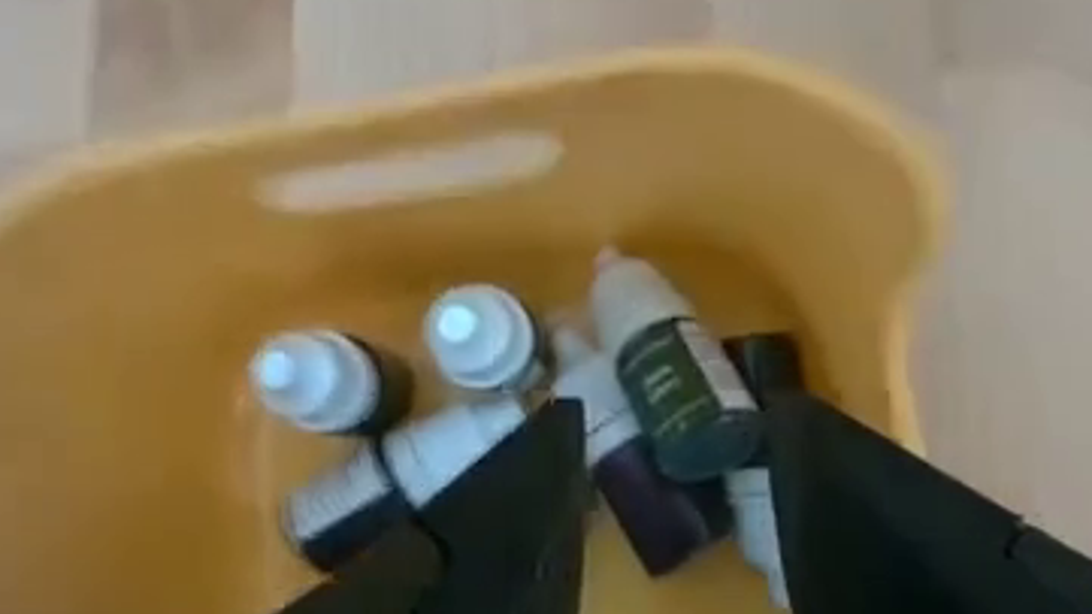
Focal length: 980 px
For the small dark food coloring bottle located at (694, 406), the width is 17 millimeters.
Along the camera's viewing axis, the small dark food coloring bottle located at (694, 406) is 157 millimeters out.
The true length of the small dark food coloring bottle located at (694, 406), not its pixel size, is 42 millimeters.
